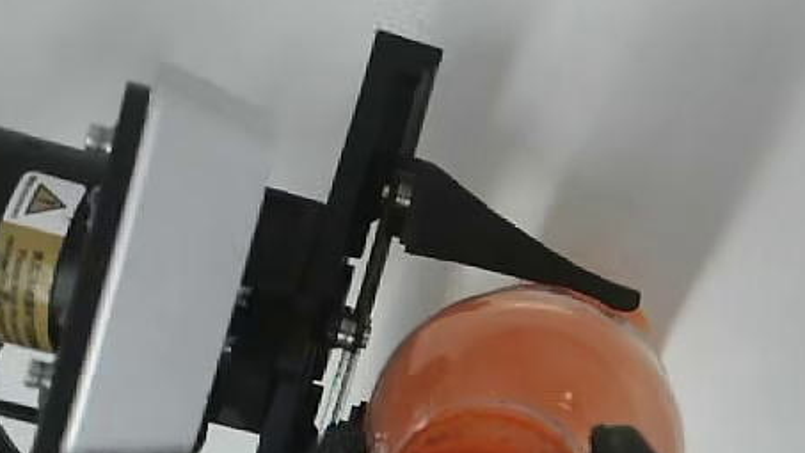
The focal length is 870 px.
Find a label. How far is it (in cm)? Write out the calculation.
Position in the image: (43, 203)
Endpoints: (13, 343), (47, 176)
Span in the image = sqrt((47 - 13)**2 + (343 - 176)**2) = 170 px
True span ~ 4.4 cm
Depth = focal length * true span / span in the image = 870 * 4.4 / 170 = 22.5 cm
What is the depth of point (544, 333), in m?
0.15
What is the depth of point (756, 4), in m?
0.31
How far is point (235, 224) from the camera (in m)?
0.15
